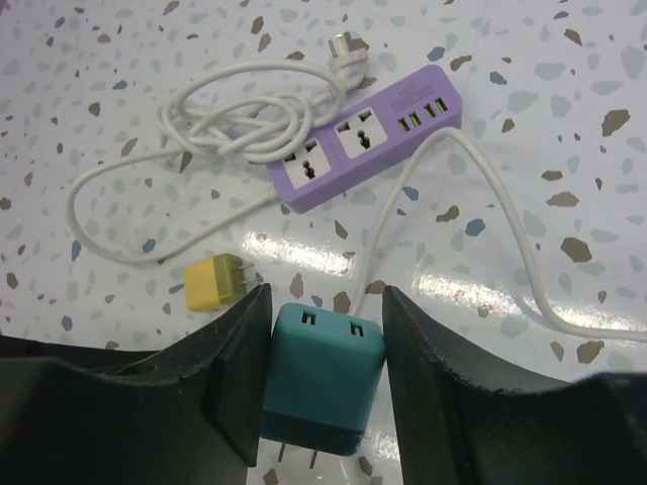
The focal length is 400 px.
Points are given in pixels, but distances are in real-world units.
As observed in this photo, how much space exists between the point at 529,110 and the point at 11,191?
1.749 feet

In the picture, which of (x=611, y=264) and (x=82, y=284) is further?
(x=82, y=284)

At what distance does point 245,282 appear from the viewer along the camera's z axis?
33.7 cm

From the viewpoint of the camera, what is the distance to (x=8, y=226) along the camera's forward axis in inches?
17.00

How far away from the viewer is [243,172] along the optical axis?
1.203 ft

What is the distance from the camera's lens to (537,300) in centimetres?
26.5

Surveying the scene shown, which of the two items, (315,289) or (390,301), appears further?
(315,289)

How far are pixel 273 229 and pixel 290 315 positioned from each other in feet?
0.718

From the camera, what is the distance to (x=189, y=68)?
0.408 meters

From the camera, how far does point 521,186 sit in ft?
0.987

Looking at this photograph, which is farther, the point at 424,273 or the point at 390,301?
the point at 424,273

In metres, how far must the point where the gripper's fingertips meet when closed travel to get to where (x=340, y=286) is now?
0.173

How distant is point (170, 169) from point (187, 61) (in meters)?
0.120

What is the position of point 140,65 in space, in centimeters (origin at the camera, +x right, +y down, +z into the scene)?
(-20.8, -20.0, 42.8)

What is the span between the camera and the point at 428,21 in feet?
1.142

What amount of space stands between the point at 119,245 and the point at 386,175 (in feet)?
0.872

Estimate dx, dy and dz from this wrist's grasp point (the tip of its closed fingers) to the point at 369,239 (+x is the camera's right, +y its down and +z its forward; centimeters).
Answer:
(3.2, -2.5, 16.9)

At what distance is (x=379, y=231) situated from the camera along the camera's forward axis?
1.018 ft

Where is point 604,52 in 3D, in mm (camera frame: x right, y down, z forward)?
(211, -152, 304)

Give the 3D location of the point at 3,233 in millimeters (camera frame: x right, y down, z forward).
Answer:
(-360, -16, 431)

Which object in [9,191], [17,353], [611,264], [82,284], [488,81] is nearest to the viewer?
[17,353]

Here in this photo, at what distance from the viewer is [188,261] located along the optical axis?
0.363 m

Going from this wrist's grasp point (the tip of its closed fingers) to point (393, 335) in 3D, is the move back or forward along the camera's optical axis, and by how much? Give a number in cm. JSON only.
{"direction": "back", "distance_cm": 2.7}

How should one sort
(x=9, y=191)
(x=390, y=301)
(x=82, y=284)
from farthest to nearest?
(x=9, y=191)
(x=82, y=284)
(x=390, y=301)

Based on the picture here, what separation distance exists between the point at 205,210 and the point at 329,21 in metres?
0.214

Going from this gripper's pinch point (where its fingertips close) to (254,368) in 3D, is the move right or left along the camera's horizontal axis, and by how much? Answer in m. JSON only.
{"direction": "left", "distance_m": 0.020}

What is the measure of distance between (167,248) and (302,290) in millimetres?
141
